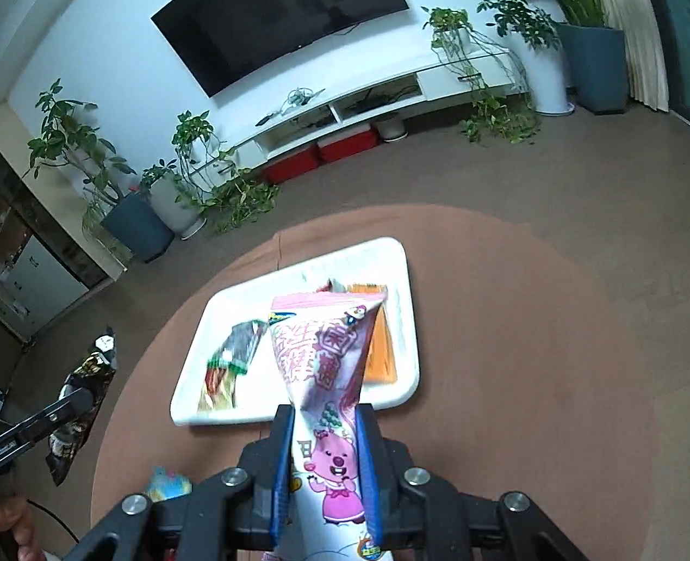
(1) Any idea how far point <152, 75> is from point <559, 218>? I need it in metres.
Solution: 2.363 meters.
(2) How far away from the viewer does the pink cartoon snack packet at <322, 366> sit? I need it in metres.
Solution: 0.099 meters.
(3) Looking at this photo, what's the depth of point <433, 178>? I need it in metres.
Solution: 1.405 meters.
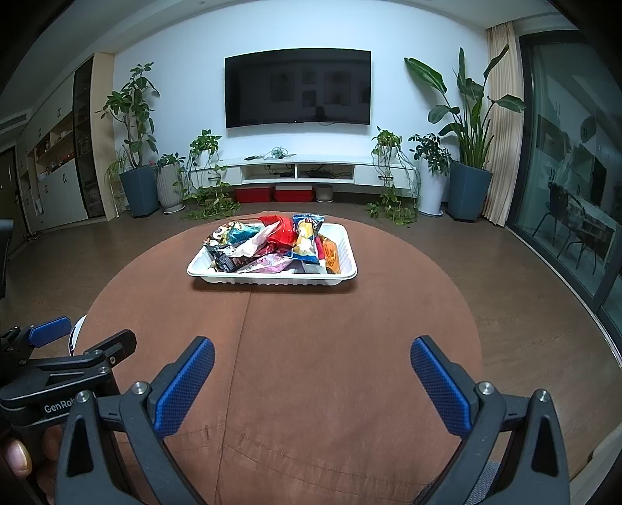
(4) Any idea how far the white tray at <272, 278> is from the low TV console at <295, 173>? I need it in metres.
Solution: 1.752 meters.
(5) How far away from the viewer does the round brown-clothed table at <311, 330> sit? I need it in metres.
Solution: 0.297 meters.
(6) Looking at this photo, what's the depth of the wall TV at <297, 87>? I need it in metres.
Solution: 1.645 meters.
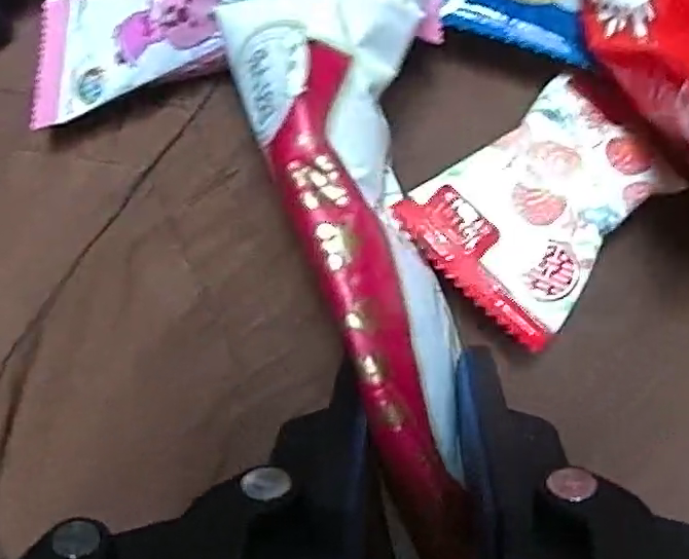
(7) Any idea how far point <316, 165> is from the strawberry packet at <536, 201>? I need it in metres.
Solution: 0.049 meters.
(8) How far away from the viewer does point <175, 441> sit? I need it in metres.
Solution: 0.137 meters.
(9) Looking at this photo, what's the depth of the strawberry packet at <536, 201>? I need it in metres.
Solution: 0.127 meters.
